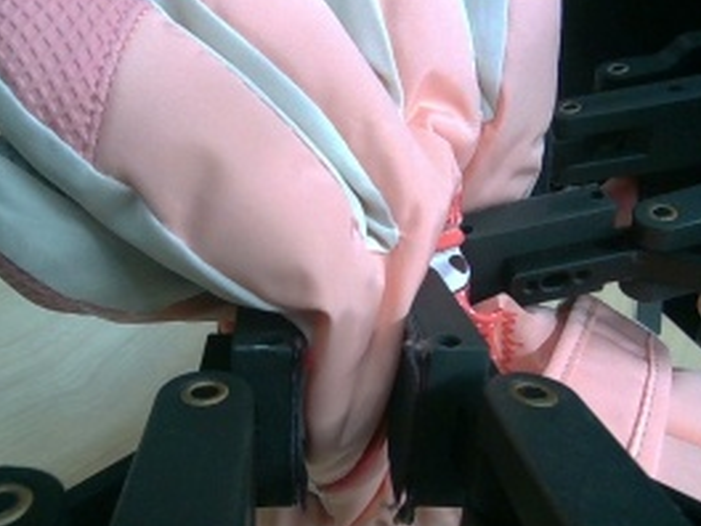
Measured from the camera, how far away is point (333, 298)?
0.264 ft

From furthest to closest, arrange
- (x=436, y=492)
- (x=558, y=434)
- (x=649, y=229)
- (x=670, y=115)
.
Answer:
(x=670, y=115) → (x=649, y=229) → (x=436, y=492) → (x=558, y=434)

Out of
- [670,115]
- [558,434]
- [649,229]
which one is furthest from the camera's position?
[670,115]

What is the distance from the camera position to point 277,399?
0.079 meters

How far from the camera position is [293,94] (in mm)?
78

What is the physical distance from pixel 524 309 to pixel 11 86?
0.313 ft

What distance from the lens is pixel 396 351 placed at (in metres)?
0.090

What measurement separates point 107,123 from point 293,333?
0.037 metres

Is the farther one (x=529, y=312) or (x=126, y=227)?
(x=529, y=312)

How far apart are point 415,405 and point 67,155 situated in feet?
0.184

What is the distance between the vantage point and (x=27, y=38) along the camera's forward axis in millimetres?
67

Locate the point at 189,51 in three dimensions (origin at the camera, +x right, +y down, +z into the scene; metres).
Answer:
(-0.021, -0.027, 0.072)

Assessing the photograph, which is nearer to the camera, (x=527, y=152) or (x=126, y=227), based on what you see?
(x=126, y=227)

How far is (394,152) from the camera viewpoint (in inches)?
3.39

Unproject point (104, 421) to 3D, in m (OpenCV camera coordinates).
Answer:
(-0.106, 0.068, 0.235)

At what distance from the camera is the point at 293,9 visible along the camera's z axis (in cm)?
7.8

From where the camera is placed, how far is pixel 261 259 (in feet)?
0.254

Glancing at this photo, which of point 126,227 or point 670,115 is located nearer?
point 126,227

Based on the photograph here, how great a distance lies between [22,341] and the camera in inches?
9.32

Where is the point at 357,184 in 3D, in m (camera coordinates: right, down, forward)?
(0.001, -0.011, 0.084)

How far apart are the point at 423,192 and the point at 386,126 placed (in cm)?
1.2

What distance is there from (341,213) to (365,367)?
25 millimetres
